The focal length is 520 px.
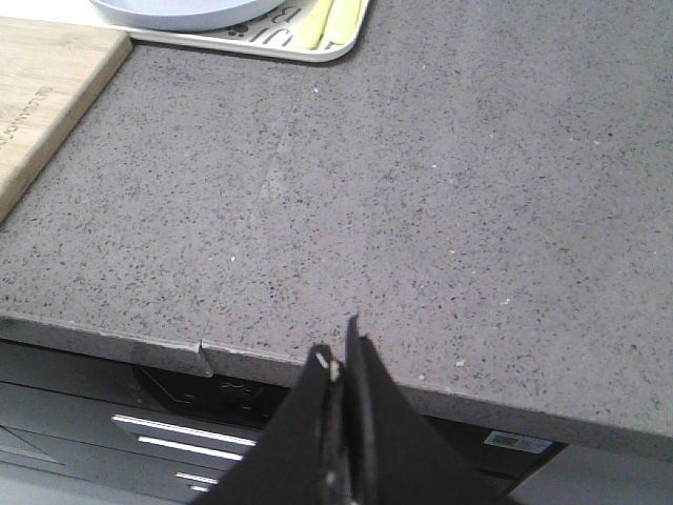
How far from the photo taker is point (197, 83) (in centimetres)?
41.8

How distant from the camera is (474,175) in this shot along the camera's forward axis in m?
0.36

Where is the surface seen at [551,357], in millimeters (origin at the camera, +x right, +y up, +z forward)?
(116, -62, 276)

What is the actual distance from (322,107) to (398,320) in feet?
0.62

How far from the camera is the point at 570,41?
0.45 m

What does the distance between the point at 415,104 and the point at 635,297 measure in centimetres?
20.3

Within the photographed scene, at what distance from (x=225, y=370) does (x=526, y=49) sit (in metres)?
0.36

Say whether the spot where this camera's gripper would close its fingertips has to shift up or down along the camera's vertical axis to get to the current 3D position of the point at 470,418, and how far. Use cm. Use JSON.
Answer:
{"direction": "down", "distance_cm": 6.4}

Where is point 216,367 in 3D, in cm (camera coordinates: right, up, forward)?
(-6.8, -7.4, 30.2)

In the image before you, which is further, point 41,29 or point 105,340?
point 41,29

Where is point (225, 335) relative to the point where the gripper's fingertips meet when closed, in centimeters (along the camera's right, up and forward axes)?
(-6.3, -2.0, 17.0)

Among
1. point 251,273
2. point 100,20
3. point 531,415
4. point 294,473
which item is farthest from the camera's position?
point 100,20

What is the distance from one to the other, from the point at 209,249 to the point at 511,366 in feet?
0.61

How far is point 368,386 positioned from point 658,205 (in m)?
0.32

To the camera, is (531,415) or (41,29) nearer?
(531,415)

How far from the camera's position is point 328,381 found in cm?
9.4

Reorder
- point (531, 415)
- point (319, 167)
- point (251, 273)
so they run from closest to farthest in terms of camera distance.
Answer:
point (531, 415), point (251, 273), point (319, 167)

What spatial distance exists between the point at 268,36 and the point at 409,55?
0.12 meters

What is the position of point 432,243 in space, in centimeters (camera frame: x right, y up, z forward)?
(6.2, -0.2, 32.2)

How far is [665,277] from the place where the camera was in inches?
11.99

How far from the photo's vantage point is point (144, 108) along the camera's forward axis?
40.2cm

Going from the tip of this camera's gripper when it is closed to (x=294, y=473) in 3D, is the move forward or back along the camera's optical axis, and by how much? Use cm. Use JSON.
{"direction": "back", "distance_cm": 4.9}

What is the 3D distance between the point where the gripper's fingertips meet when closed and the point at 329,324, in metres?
0.17

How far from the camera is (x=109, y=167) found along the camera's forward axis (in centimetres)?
36.6

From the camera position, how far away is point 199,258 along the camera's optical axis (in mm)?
318

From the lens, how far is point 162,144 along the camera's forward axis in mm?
378

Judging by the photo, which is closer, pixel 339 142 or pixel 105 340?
pixel 105 340
